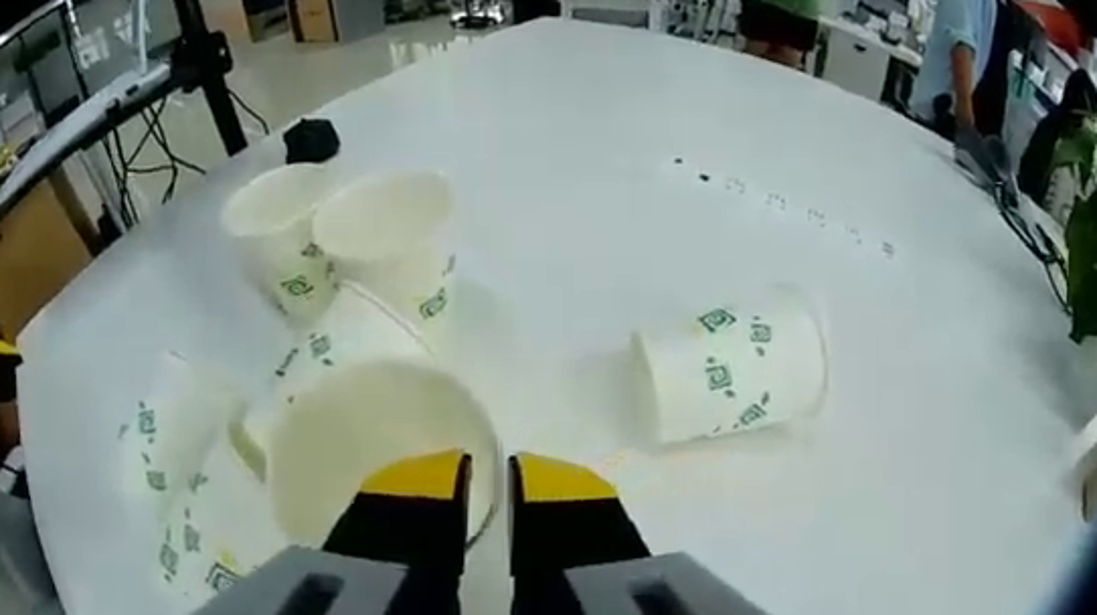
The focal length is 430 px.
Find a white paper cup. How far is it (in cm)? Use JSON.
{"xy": [383, 223], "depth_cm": 20.1}
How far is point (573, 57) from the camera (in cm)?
65.5
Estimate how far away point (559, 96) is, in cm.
51.7
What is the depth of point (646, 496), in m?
0.16
